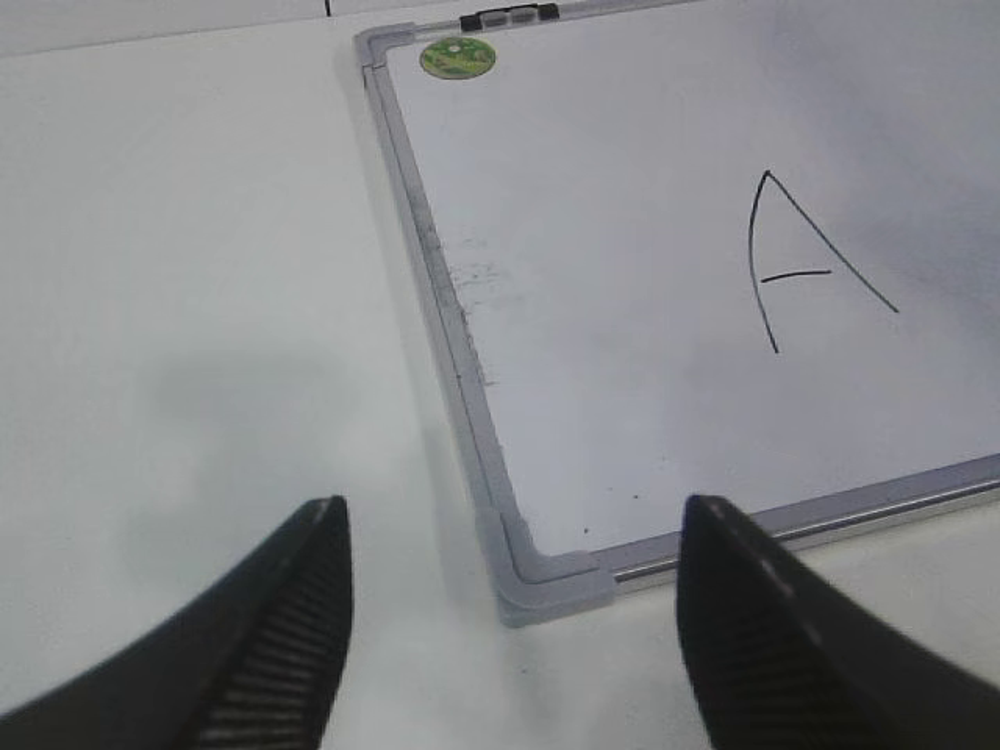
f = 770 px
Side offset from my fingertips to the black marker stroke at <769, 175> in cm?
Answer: 16.0 right
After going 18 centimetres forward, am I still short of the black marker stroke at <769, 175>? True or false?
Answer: True.
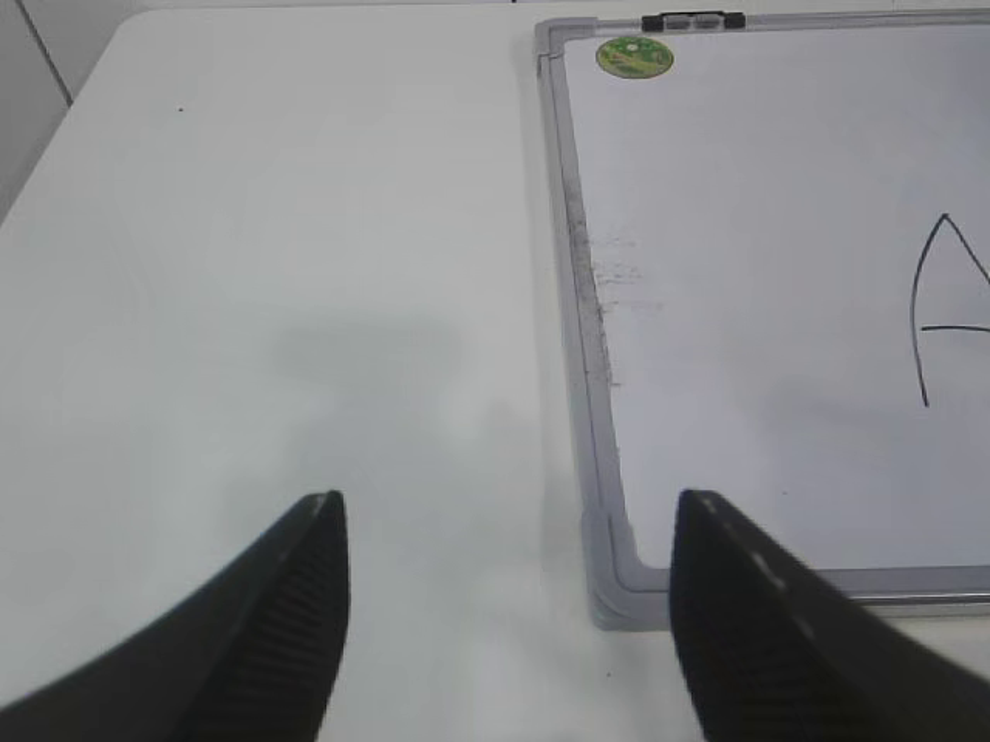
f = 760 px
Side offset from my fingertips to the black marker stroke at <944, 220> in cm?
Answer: 25.3 right
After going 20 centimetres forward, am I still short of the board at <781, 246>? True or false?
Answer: True.
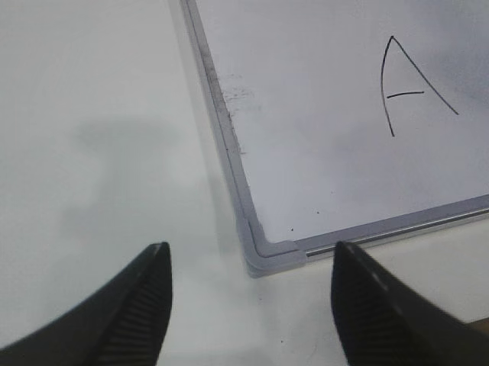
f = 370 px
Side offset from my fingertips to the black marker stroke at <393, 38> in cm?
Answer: 16.5 right
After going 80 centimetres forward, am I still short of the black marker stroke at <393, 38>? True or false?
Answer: False.
